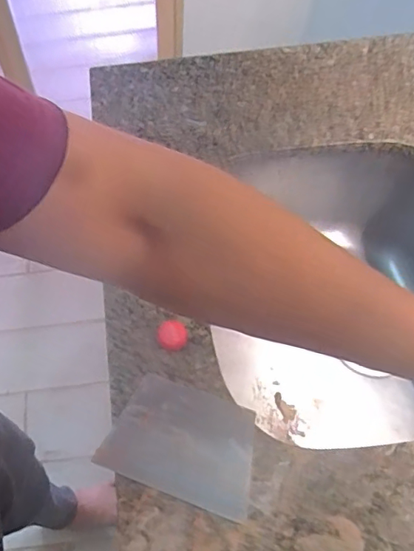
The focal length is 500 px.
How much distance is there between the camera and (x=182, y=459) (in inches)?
17.95

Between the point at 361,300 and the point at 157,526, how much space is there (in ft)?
0.875

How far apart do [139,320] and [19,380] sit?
1027mm

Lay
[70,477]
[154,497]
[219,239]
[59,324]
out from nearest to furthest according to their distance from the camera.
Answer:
[219,239] < [154,497] < [70,477] < [59,324]

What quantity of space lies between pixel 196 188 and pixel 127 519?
30.0cm

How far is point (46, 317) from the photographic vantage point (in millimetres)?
1512

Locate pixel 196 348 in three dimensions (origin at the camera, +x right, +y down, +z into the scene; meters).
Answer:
(-0.014, 0.077, 0.515)

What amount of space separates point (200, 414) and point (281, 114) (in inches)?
16.63

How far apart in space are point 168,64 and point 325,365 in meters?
0.493

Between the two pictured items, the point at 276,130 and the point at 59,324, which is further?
the point at 59,324

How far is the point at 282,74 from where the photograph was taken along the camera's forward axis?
742 mm

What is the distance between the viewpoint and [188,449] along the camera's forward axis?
18.12 inches

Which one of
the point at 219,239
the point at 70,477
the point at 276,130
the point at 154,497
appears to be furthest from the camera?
the point at 70,477

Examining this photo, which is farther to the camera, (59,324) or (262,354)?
(59,324)

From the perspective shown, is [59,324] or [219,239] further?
[59,324]

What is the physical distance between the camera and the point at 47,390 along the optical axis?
1.400 m

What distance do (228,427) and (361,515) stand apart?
134 mm

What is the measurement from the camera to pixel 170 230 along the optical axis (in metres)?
0.309

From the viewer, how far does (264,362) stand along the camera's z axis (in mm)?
729

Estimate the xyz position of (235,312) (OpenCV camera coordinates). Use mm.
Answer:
(17, 25, 336)

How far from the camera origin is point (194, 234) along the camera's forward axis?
312mm

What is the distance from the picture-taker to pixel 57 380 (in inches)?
55.86

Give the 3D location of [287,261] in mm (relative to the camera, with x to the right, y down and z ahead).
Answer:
(48, -8, 319)
